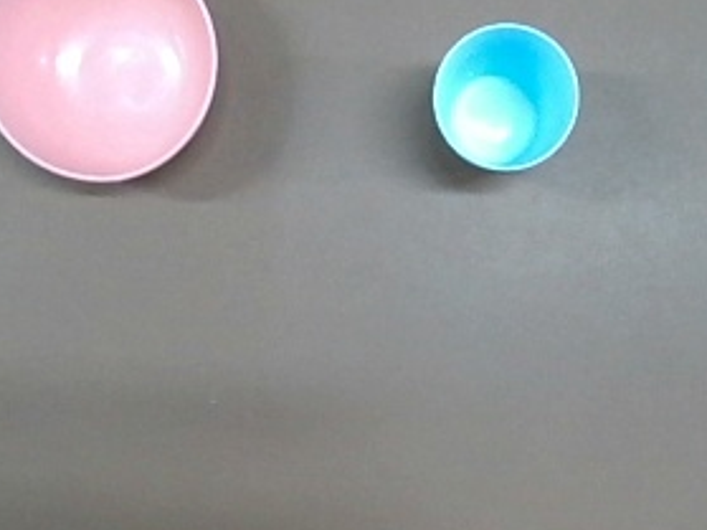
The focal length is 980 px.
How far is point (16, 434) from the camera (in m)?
0.617
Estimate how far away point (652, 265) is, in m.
0.608
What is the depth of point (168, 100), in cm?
58.1
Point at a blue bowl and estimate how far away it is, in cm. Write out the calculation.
Location: (503, 87)
Edges: (506, 24), (506, 171)
Size in pixels = 171 − 24 = 147 px
Actual size ≈ 8.4 cm
Depth = focal length × actual size / size in pixels = 980 × 8.4 / 147 = 56.0 cm
